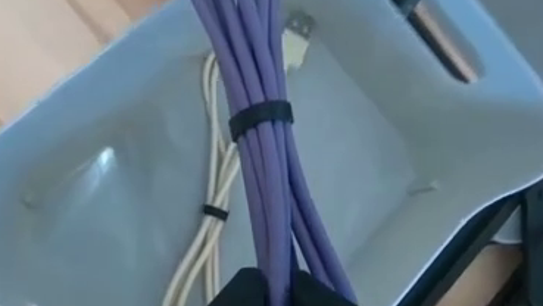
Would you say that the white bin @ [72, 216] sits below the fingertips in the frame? no
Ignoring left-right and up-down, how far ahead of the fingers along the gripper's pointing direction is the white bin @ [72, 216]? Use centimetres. 9.5
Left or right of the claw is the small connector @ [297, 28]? right
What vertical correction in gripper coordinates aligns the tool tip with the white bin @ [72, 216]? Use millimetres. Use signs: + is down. 20
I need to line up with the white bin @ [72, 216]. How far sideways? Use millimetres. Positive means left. 77
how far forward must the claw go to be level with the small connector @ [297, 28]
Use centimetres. 15.9
